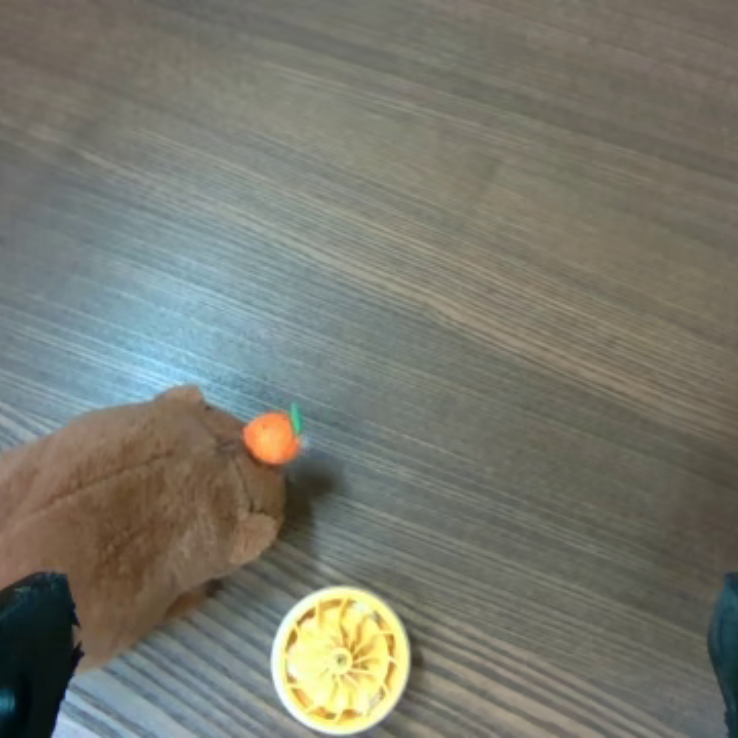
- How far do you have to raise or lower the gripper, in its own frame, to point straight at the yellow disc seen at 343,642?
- The gripper should go 126 mm down.
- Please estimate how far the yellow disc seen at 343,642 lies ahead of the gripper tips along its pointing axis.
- 106 mm from the fingertips.
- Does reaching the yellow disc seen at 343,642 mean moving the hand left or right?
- Left, I think.
